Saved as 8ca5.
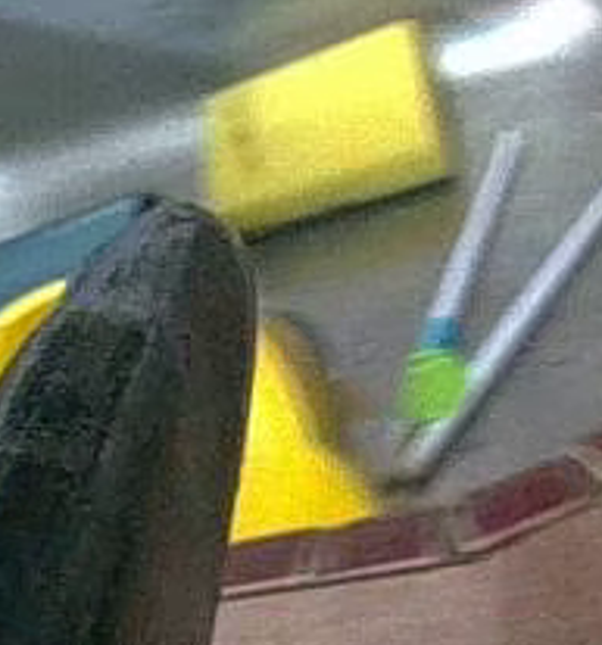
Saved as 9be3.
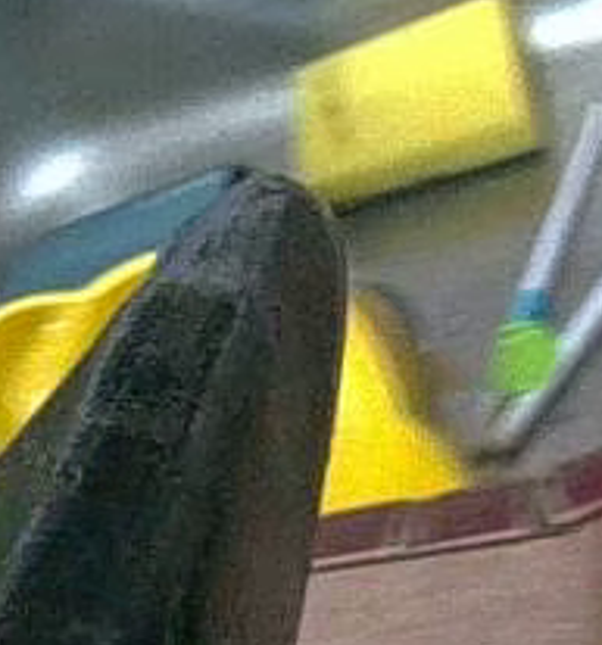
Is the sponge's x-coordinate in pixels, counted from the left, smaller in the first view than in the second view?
yes

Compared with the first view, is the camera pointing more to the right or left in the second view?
left

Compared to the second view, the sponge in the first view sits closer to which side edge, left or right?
left

